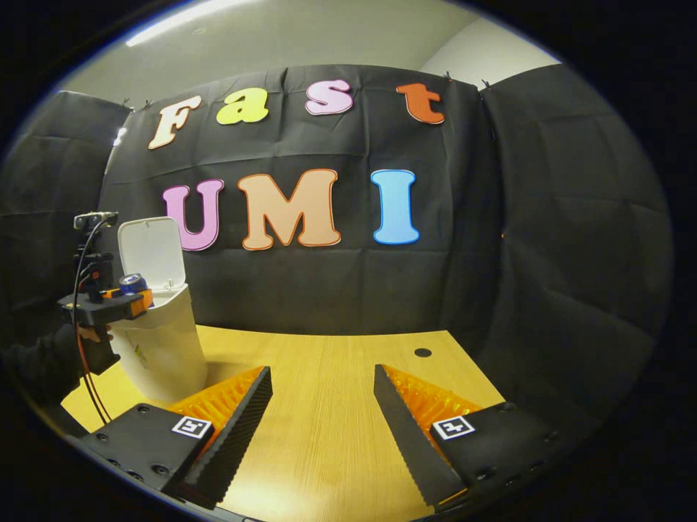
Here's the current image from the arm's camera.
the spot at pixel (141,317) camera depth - 10 inches
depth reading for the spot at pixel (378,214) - 31 inches
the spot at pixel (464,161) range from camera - 31 inches
